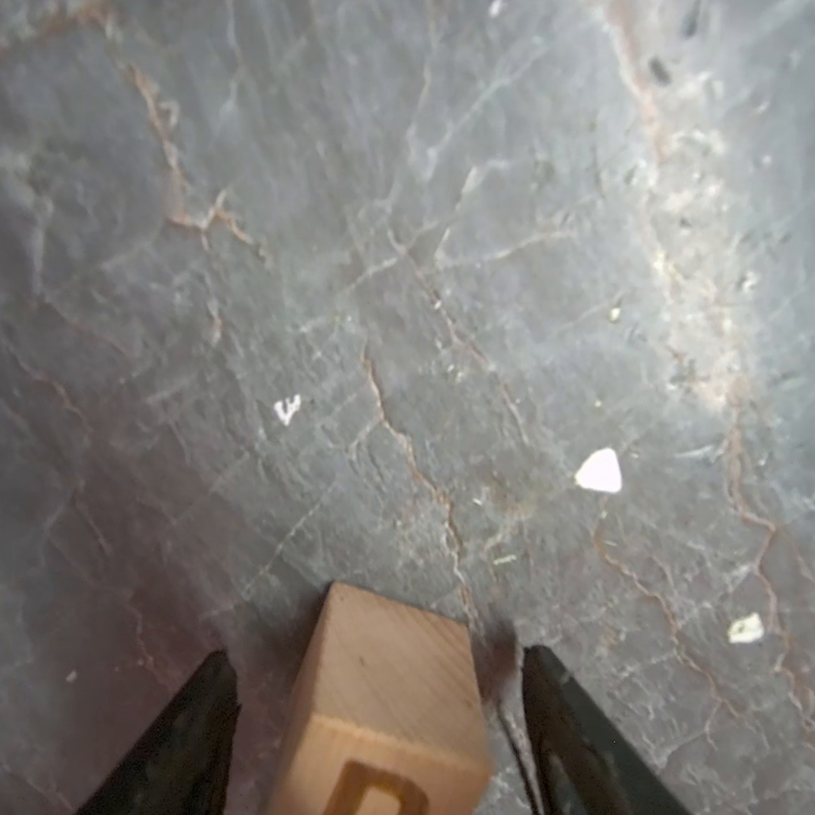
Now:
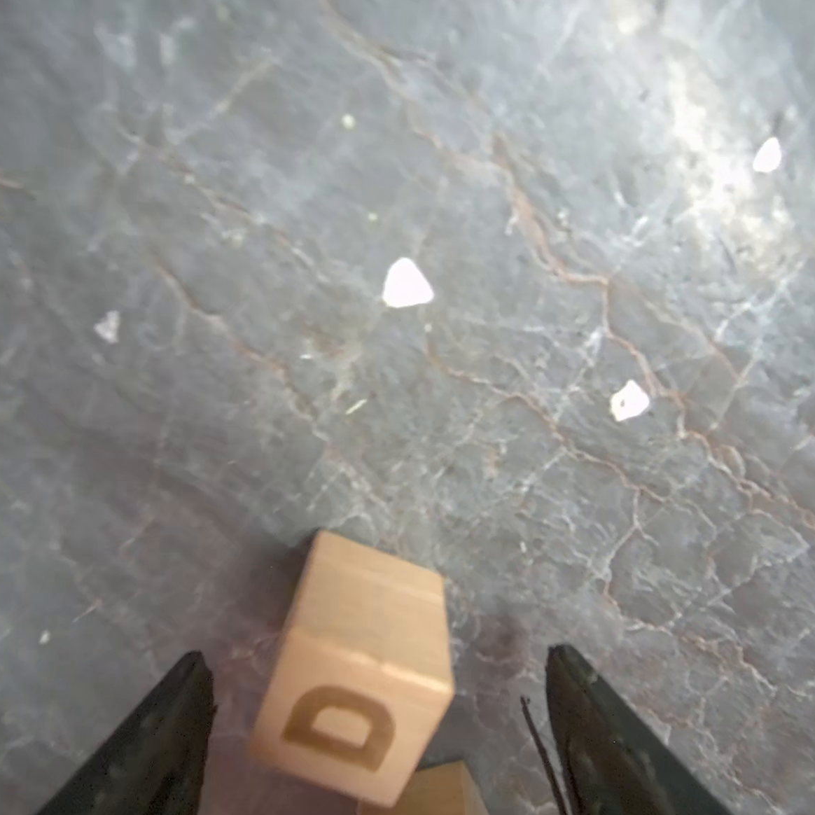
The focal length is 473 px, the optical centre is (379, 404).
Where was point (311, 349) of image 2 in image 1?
[485, 497]
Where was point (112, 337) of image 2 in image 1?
[286, 419]
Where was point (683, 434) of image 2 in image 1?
[778, 668]
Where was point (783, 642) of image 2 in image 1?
out of view
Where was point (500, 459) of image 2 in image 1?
[616, 644]
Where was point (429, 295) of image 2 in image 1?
[617, 487]
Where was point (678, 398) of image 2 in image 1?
[787, 638]
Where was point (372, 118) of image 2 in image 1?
[638, 320]
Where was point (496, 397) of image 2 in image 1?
[637, 591]
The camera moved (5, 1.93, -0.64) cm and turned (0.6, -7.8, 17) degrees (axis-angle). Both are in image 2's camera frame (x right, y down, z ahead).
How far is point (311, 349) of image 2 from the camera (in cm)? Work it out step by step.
Same point in image 1: (485, 497)
Lens distortion: small
With the camera's turn undone = (485, 497) rotated by (-0.6, 7.8, -17) degrees = (579, 460)
Shift in x = 579 − 311 = 268 px
Pixels from centre = 579 − 379 = 200 px
Depth = (focal length × move right − pixels from centre × move ahead) ÷ shift = (473 × 5 − 200 × (-0.64)) ÷ 268 = (2365 − (-128)) ÷ 268 = 2493 ÷ 268 = 9.3 cm
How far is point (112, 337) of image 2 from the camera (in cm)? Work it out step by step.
Same point in image 1: (286, 419)
Lens distortion: small
With the camera's turn undone = (286, 419) rotated by (-0.6, 7.8, -17) degrees = (360, 440)
Shift in x = 360 − 112 = 248 px
Pixels from centre = 360 − 379 = -19 px
Depth = (focal length × move right − pixels from centre × move ahead) ÷ shift = (473 × 5 − (-19) × (-0.64)) ÷ 248 = (2365 − 12.16) ÷ 248 = 2352.84 ÷ 248 = 9.5 cm
